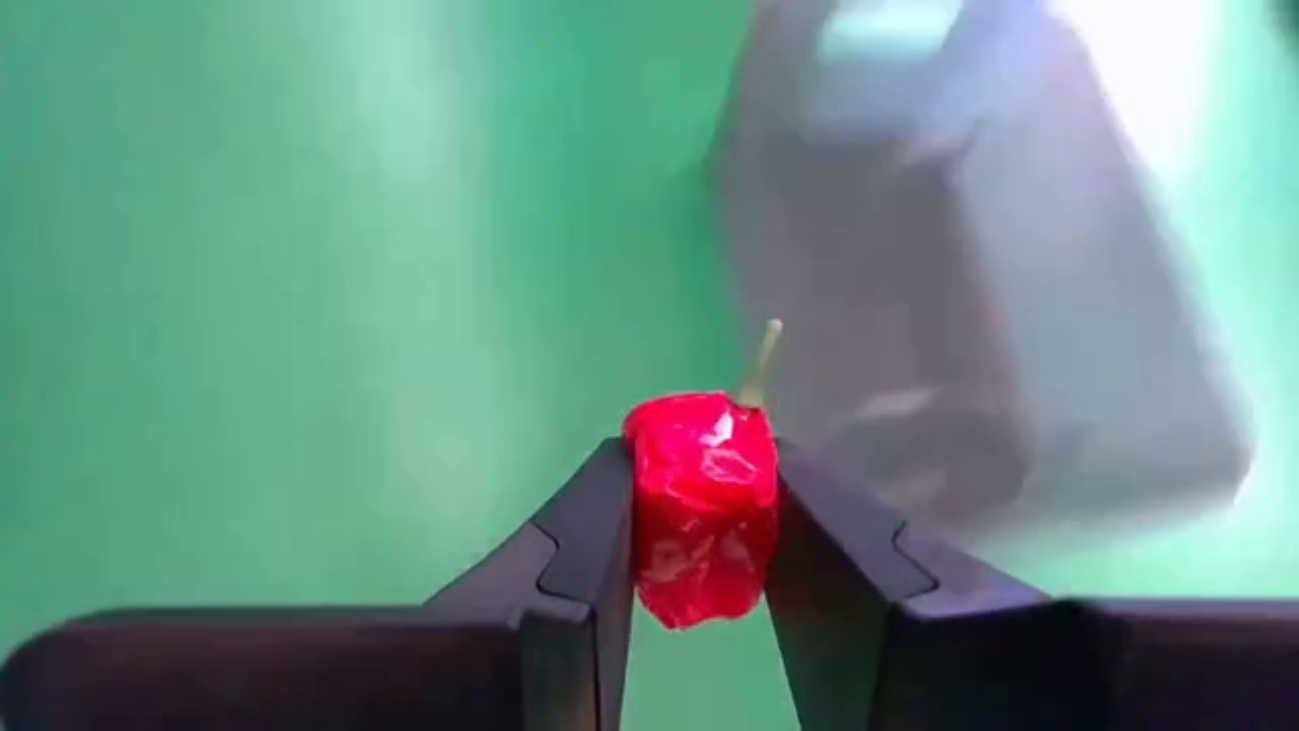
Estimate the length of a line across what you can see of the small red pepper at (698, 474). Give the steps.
True span ≈ 1.9 cm
Edge pixels: (635, 474), (775, 475)
Span in pixels = √((775 - 635)² + (475 - 474)²) = 140 px
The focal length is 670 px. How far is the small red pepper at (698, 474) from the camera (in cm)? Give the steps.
Depth = focal length · true span / span in pixels = 670 · 1.9 / 140 = 9.1 cm
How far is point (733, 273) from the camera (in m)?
0.28
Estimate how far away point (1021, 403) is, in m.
0.28
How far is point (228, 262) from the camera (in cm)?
24.1
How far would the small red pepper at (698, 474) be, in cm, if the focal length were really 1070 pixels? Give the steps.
Depth = focal length · true span / span in pixels = 1070 · 1.9 / 140 = 14.5 cm
